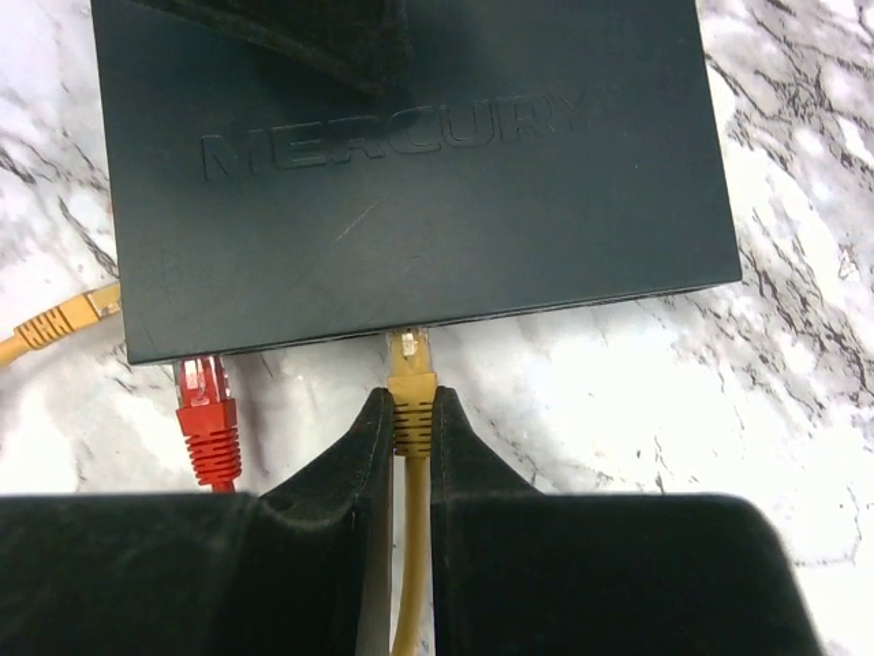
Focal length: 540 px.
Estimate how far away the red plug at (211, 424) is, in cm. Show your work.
Actual size ~ 1.4 cm
Opposite edges: (181, 427), (236, 422)
Size in the image = sqrt((236 - 181)**2 + (427 - 422)**2) = 55 px
Depth = focal length * actual size / size in the image = 540 * 1.4 / 55 = 13.7 cm
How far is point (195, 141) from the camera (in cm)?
13.4
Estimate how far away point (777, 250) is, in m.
0.164
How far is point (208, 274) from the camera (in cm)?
13.3
